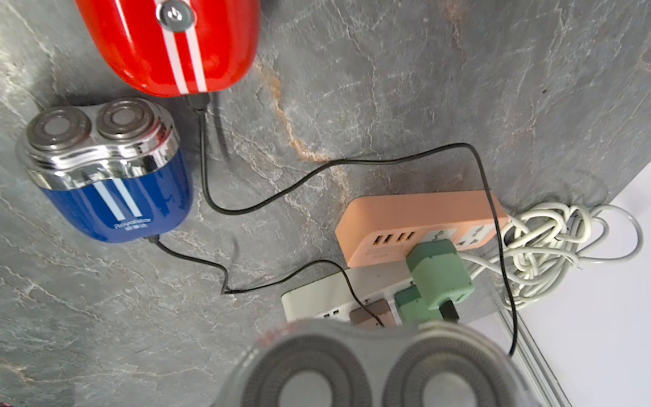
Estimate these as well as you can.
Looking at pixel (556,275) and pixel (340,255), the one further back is pixel (556,275).
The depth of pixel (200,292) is 0.335 m.
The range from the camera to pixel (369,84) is 0.212 m.
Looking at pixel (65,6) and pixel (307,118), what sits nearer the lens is pixel (65,6).
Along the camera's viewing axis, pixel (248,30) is 0.140 m out.
